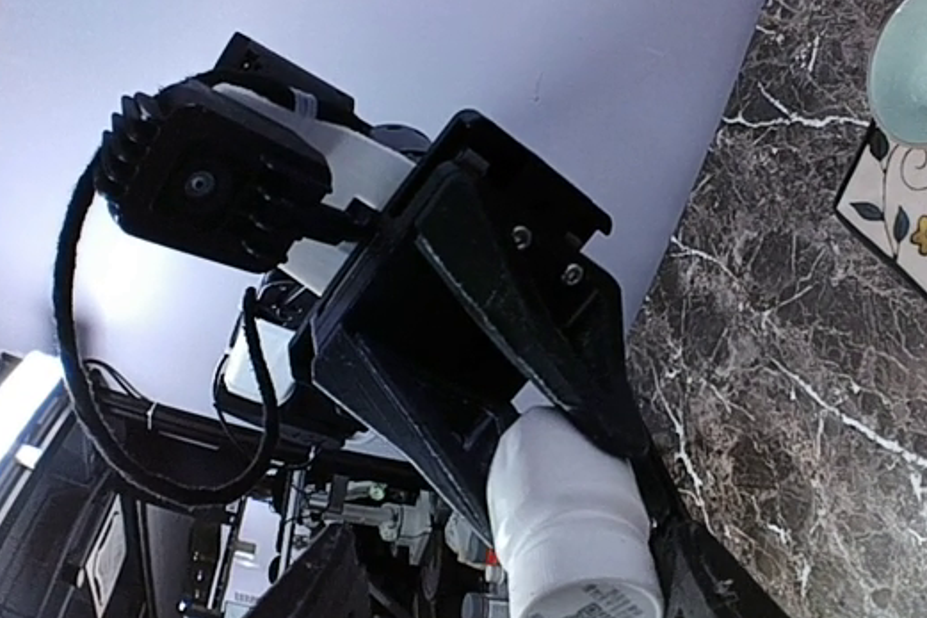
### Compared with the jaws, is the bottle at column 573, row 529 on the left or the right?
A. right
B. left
A. right

